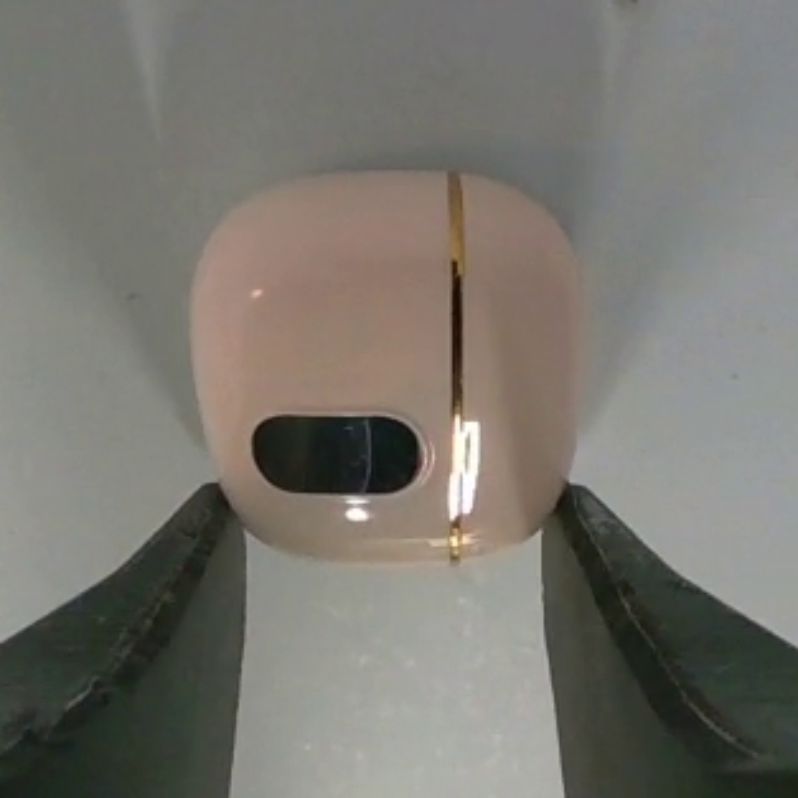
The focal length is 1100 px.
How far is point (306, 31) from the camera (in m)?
0.117
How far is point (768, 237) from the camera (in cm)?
13.3
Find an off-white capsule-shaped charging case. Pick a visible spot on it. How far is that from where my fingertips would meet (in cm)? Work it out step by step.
Where the fingertips would meet: at (399, 504), depth ~ 14.9 cm
Off-white capsule-shaped charging case: at (390, 278), depth ~ 11.3 cm
Forward = object depth - fingertip depth = 11.3 - 14.9 = -3.6 cm
Right of the fingertips ~ -0.1 cm
Down from the fingertips ~ -2.7 cm
Straight-line distance = sqrt(forward**2 + right**2 + down**2) = sqrt((-3.6)**2 + (-0.1)**2 + (-2.7)**2) = 4.5 cm
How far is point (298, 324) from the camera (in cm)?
11.5
